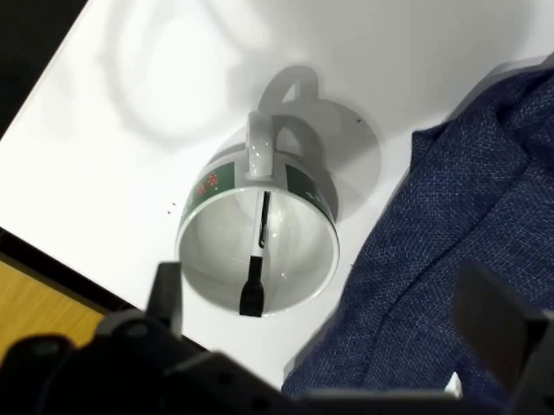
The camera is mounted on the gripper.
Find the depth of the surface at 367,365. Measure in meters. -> Looks like 0.504 m.
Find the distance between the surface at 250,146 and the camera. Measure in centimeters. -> The surface at 250,146 sits about 35.1 cm away.
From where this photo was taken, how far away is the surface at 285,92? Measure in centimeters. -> Roughly 39.7 cm.
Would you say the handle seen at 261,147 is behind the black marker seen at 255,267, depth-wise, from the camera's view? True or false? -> False
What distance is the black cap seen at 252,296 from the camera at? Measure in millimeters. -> Its depth is about 406 mm.
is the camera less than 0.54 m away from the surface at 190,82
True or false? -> True
